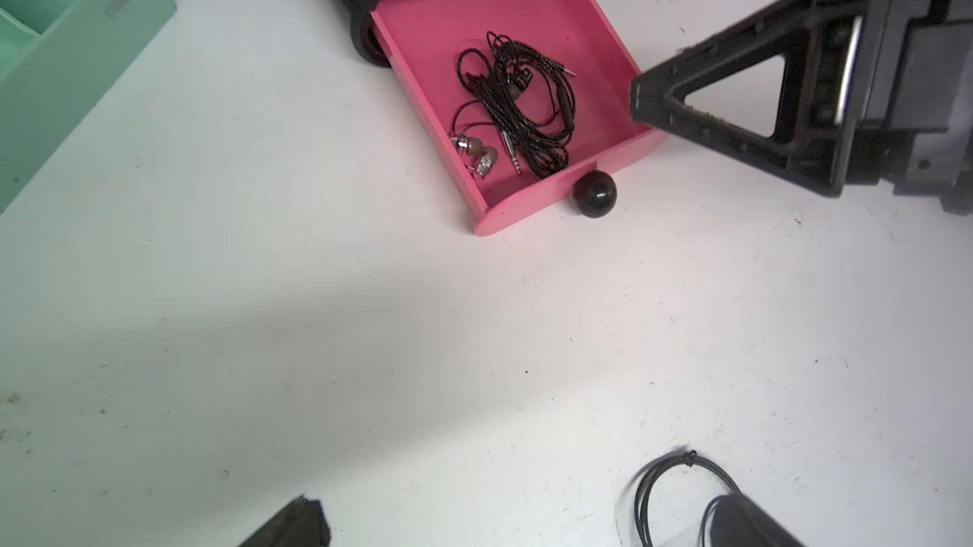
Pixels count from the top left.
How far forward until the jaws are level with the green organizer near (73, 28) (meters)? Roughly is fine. 0.19 m
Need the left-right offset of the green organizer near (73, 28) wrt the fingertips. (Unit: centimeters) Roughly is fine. left: 24 cm
